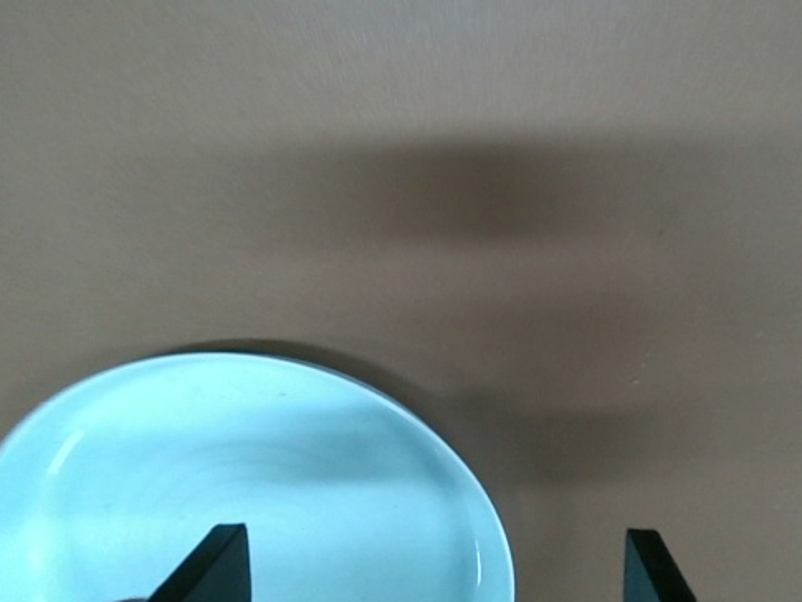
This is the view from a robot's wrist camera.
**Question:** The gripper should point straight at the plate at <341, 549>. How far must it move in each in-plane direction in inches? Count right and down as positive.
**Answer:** (-1.6, 1.4)

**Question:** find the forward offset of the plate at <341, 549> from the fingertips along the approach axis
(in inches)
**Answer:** 2.6

